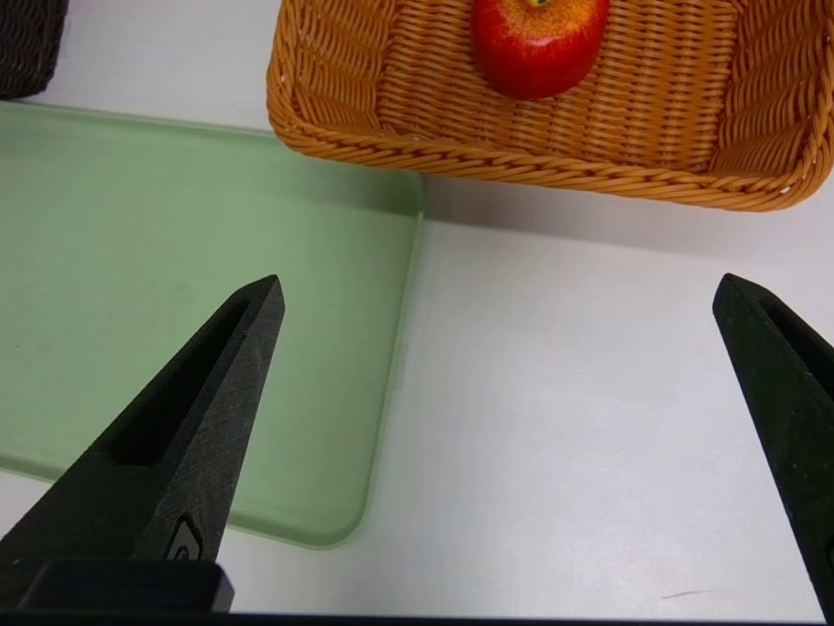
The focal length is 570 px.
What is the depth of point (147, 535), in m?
0.06
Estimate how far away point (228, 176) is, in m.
0.41
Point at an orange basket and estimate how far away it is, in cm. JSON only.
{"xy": [697, 123], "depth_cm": 35.1}
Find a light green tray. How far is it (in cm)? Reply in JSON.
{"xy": [108, 216], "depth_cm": 41.7}
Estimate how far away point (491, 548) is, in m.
0.36
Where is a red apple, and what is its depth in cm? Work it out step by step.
Location: (534, 36)
Endpoints: (473, 49), (599, 49)
Size in the image = 599 - 473 = 126 px
True size ≈ 6.9 cm
Distance from the camera = focal length · true size / size in the image = 570 · 6.9 / 126 = 31.2 cm
